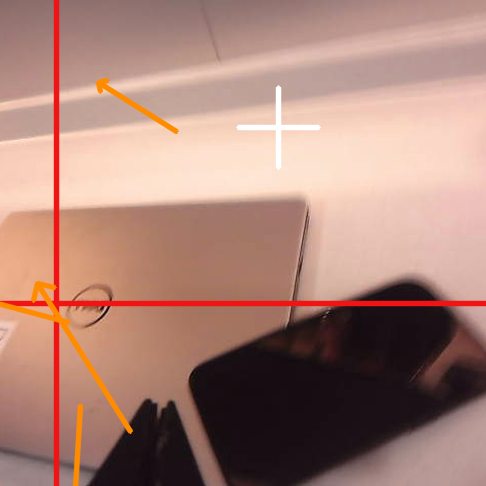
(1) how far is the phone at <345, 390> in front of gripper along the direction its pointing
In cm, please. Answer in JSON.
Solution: {"result_cm": 11.8}
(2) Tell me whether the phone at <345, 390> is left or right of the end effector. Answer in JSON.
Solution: {"result": "right"}
